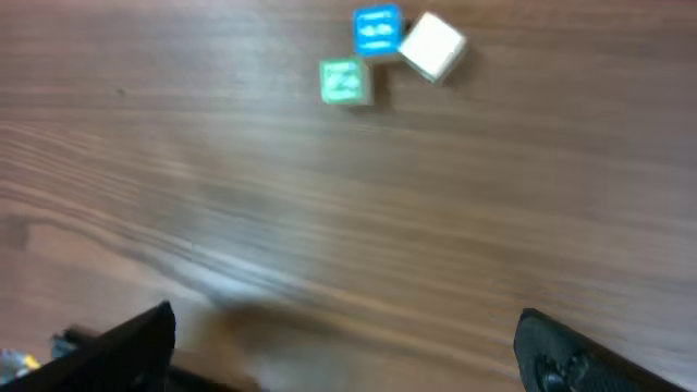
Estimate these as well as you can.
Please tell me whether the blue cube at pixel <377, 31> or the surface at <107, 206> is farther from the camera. surface at <107, 206>
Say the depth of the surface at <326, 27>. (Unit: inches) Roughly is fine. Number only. 11
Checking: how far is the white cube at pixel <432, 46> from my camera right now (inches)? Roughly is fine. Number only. 9
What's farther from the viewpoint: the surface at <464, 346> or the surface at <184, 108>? surface at <184, 108>
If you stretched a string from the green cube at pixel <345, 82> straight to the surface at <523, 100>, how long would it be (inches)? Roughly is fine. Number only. 5
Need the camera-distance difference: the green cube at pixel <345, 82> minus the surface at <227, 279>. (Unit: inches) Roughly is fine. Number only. -4
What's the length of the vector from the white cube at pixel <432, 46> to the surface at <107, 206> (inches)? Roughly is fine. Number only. 14
